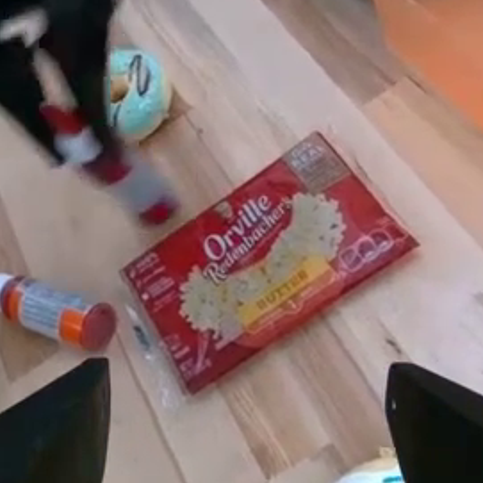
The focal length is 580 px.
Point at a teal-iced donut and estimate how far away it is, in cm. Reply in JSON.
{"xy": [139, 91], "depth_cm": 42.9}
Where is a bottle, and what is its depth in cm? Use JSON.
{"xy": [104, 164], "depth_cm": 33.7}
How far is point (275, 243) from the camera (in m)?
0.363
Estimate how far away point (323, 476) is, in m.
0.322
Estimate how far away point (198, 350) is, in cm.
35.7
